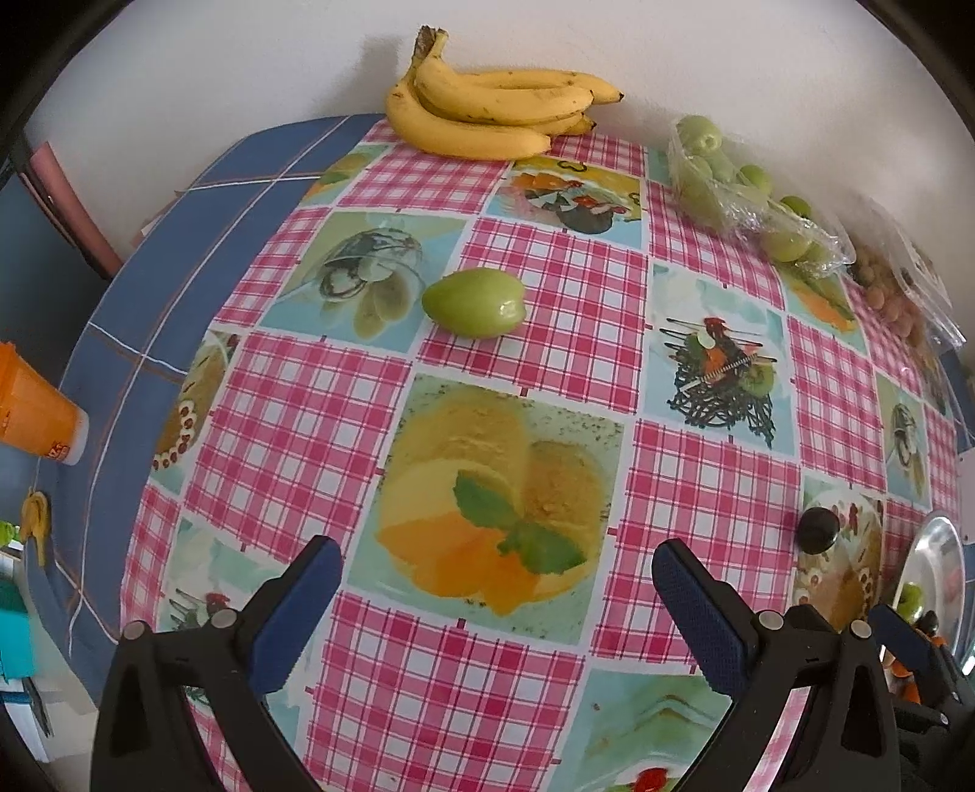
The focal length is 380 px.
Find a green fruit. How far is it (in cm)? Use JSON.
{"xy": [475, 303], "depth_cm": 17.6}
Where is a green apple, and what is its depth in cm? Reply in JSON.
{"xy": [753, 174], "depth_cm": 23.2}
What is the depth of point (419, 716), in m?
0.14
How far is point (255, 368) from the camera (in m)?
0.20
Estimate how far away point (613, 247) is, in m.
0.23
